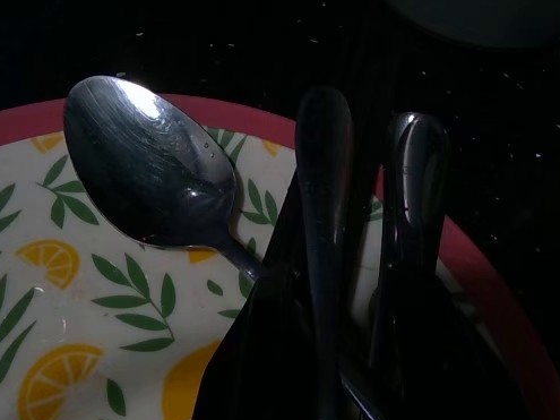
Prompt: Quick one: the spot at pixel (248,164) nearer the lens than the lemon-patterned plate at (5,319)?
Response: No.

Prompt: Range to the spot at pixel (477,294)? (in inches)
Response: It's about 5.1 in away.

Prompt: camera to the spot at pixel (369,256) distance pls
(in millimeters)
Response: Roughly 128 mm from the viewpoint.

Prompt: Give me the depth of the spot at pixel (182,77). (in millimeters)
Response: Roughly 195 mm from the viewpoint.

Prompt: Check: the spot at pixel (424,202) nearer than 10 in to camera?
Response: Yes.

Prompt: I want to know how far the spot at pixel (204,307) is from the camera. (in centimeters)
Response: It's about 12.8 cm away.

